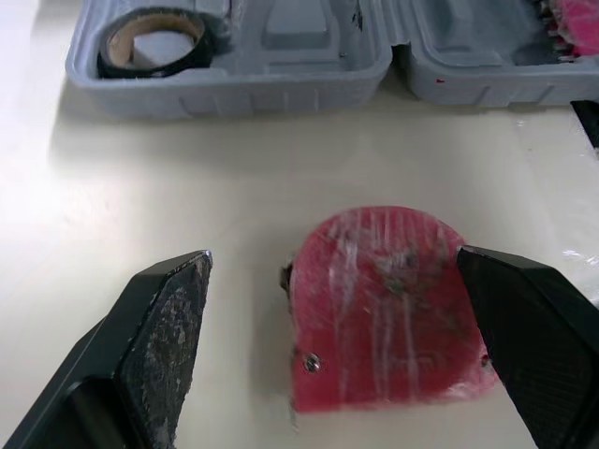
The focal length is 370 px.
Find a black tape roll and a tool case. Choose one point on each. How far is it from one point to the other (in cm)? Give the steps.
Black tape roll: pixel (144, 21), depth ≈ 14.1 cm
Tool case: pixel (298, 55), depth ≈ 14.2 cm
Offset in the image plane ≈ 6.1 cm
Depth offset = 14.2 - 14.1 = 0.1 cm
Distance = √(offset in the image plane² + depth offset²) = √(6.1² + 0.1²) = 6.1 cm
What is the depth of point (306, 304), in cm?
9.3
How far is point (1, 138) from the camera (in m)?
0.125
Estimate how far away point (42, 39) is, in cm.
14.6
